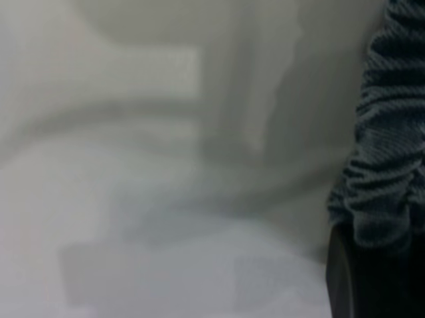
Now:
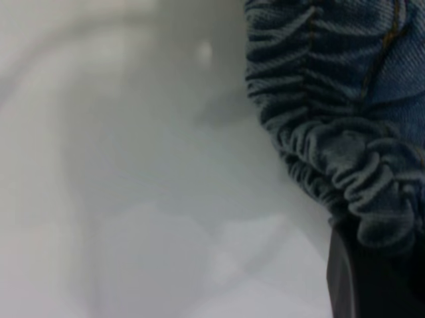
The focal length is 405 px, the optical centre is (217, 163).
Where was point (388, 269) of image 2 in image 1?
on the gripper
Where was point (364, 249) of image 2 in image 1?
on the gripper
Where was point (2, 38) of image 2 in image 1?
out of view
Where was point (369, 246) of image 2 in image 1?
on the gripper
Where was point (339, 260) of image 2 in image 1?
on the gripper
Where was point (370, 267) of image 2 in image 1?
on the gripper
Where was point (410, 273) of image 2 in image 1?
on the gripper
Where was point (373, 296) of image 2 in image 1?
on the gripper
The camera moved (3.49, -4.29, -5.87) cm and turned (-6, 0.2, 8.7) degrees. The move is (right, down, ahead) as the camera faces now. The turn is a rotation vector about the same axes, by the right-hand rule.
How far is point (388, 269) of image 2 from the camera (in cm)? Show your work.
In image 1: it moves with the camera, so can't triangulate
Depth by eye ≈ 10.1 cm
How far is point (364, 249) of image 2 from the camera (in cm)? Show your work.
In image 1: it moves with the camera, so can't triangulate
Depth by eye ≈ 11.0 cm
